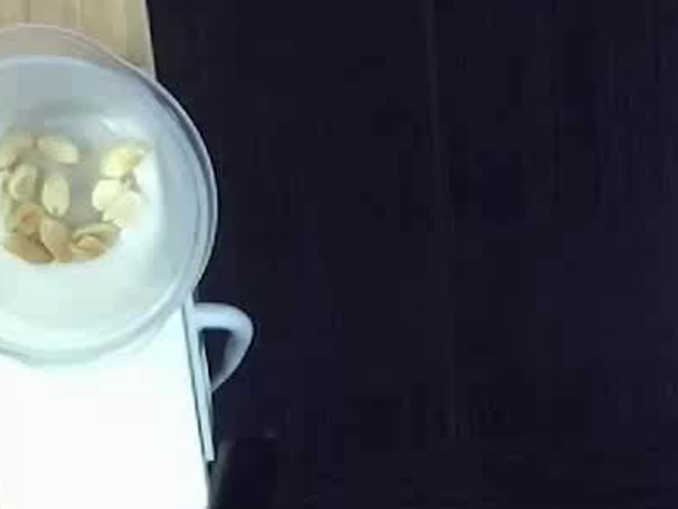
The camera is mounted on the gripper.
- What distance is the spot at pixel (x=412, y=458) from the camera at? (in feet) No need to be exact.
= 5
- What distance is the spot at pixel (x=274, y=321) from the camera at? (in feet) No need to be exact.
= 4
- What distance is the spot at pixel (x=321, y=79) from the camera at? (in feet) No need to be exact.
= 4
